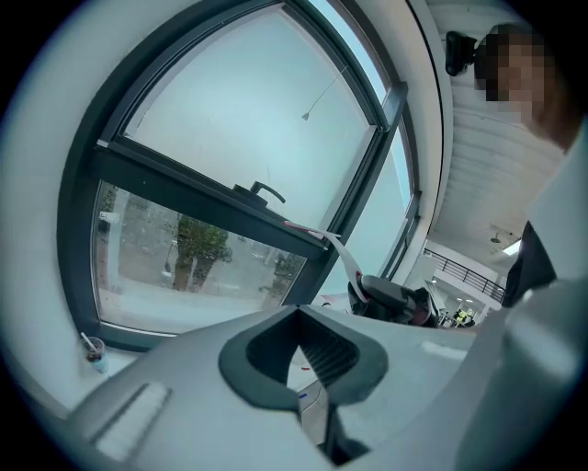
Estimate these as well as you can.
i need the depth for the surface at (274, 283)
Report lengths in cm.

67.4 centimetres.

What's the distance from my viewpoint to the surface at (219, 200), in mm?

315 millimetres.

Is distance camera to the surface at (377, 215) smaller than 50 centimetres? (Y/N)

N.

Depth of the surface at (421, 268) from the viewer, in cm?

210.8 centimetres.

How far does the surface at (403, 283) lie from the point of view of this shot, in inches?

88.0 inches.

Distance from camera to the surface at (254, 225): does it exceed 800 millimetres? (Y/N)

N.

